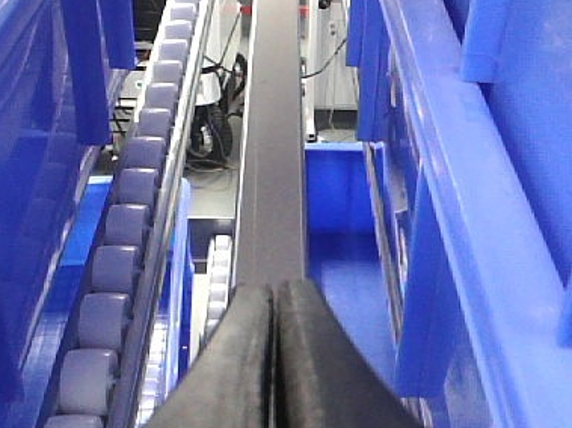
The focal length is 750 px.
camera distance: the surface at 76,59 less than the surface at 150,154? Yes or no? Yes.
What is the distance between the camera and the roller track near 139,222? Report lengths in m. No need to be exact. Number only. 0.44
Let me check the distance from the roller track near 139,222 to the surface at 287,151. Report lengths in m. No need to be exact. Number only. 0.10
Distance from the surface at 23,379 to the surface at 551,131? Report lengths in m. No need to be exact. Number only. 0.28
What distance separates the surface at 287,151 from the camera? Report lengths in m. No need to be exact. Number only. 0.45
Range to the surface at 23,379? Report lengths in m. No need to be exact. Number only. 0.36
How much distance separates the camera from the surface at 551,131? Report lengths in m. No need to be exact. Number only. 0.18
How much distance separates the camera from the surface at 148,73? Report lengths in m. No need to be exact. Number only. 0.58
